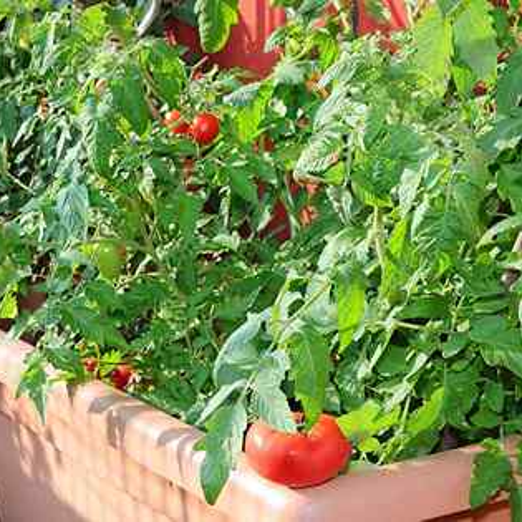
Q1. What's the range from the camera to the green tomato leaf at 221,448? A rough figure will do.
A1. That's 68 in.

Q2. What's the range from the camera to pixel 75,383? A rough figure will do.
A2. That's 81 in.

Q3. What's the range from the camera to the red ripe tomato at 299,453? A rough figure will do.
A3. That's 68 in.

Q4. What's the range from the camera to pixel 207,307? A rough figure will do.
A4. That's 82 in.

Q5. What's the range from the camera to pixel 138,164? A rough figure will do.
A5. That's 80 in.

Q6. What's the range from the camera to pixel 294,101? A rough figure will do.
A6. That's 81 in.

